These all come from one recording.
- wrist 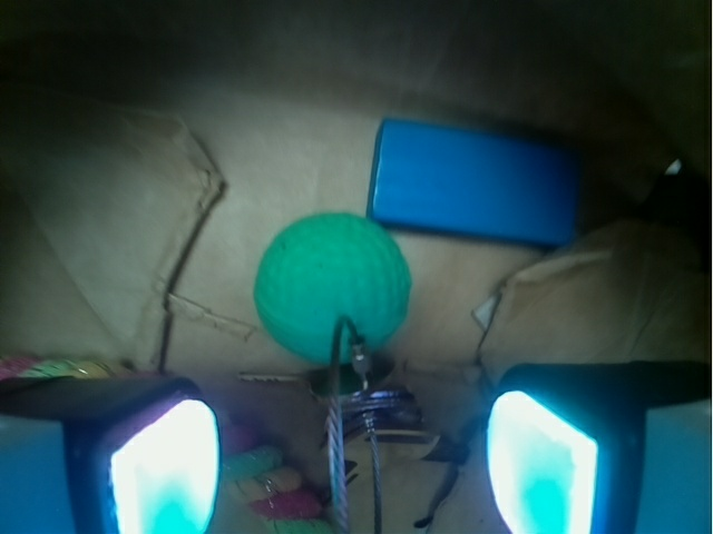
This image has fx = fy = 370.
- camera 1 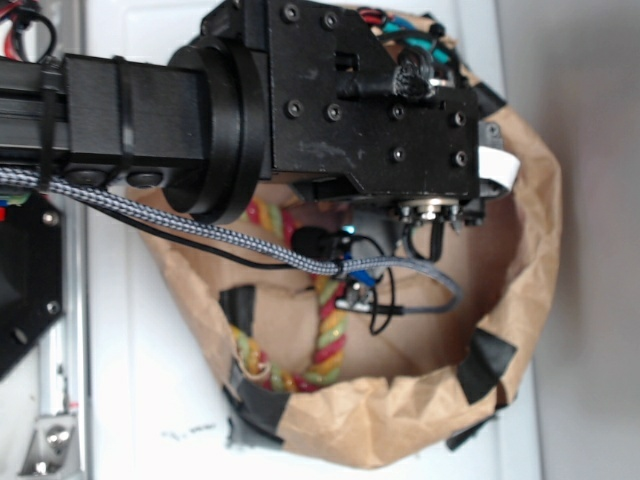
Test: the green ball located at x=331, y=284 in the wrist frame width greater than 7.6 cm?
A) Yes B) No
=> B)
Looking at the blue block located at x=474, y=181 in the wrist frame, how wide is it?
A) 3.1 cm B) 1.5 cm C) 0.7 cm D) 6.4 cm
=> A)
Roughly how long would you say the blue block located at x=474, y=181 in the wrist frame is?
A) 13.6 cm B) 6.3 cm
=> B)
